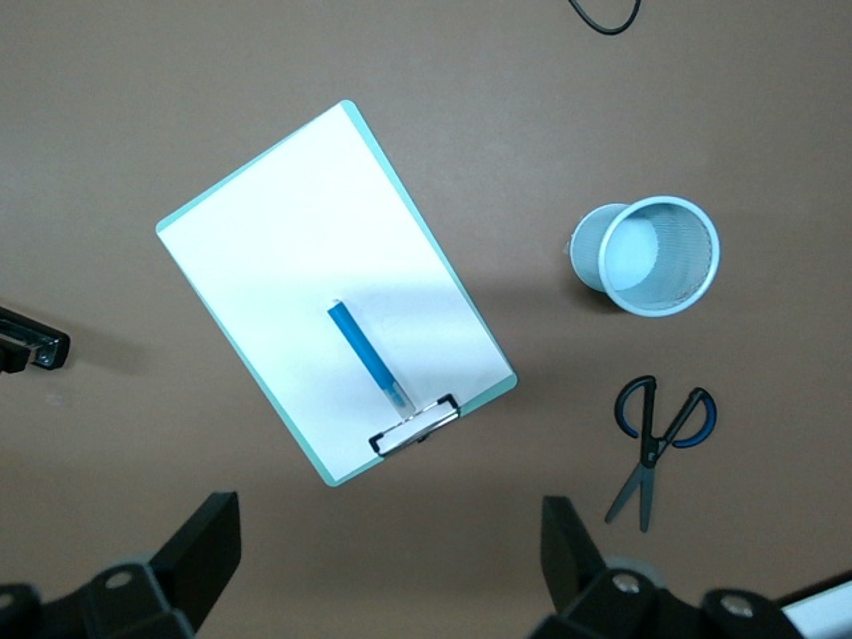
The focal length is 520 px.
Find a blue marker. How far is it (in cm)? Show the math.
Position in the image: (338, 312)
Edge pixels: (334, 307), (410, 416)
Apparent size = √((410 − 334)² + (416 − 307)²) = 133 px
Real size ≈ 13.0 cm
Distance from the camera = focal length × real size / apparent size = 520 × 13.0 / 133 = 50.8 cm
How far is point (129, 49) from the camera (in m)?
0.457
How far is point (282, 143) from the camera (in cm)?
46.7
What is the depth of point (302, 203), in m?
0.476
